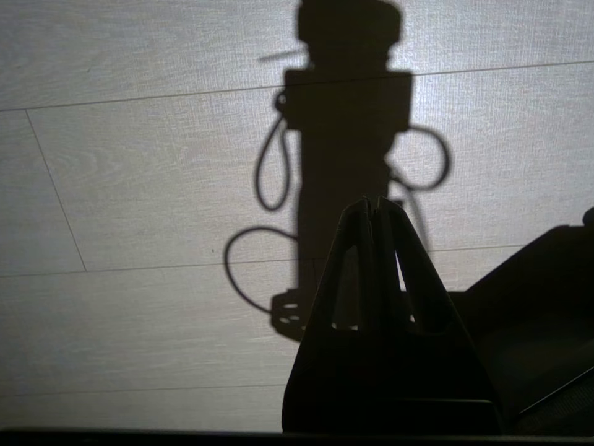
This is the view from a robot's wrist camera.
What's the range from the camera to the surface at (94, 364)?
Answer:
It's about 59.5 cm away.
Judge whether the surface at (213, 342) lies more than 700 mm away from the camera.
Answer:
no
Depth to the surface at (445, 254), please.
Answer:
Estimated at 46.1 cm.
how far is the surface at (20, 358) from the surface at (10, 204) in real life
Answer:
Best guess: 24.3 cm.
